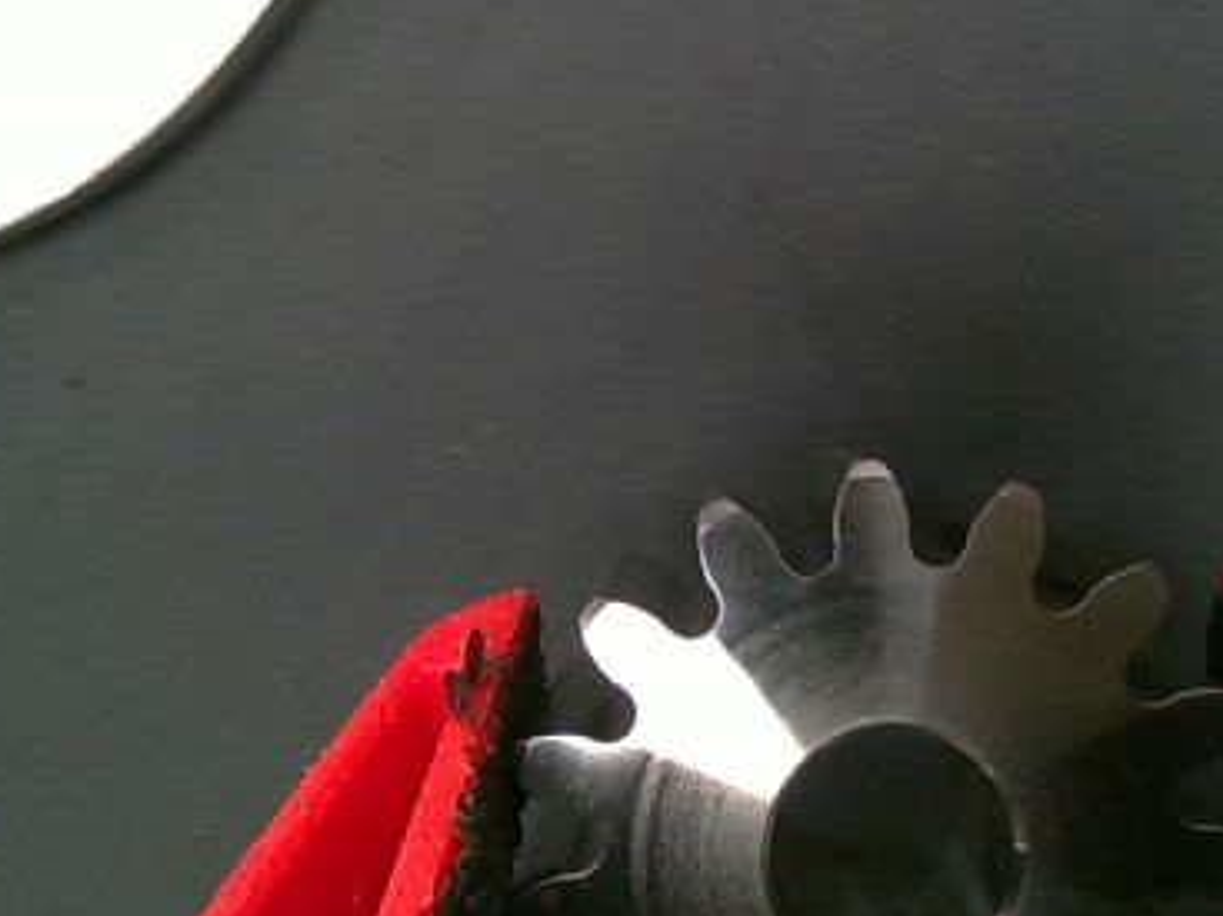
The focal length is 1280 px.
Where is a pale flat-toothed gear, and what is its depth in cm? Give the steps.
Location: (891, 857)
Edge pixels: (528, 786), (1171, 786)
Size in the image = 1171 - 528 = 643 px
Actual size ≈ 4.1 cm
Distance from the camera = focal length * actual size / size in the image = 1280 * 4.1 / 643 = 8.2 cm
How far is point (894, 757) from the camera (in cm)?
8.2
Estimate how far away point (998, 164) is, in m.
0.135
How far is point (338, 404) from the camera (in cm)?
12.9
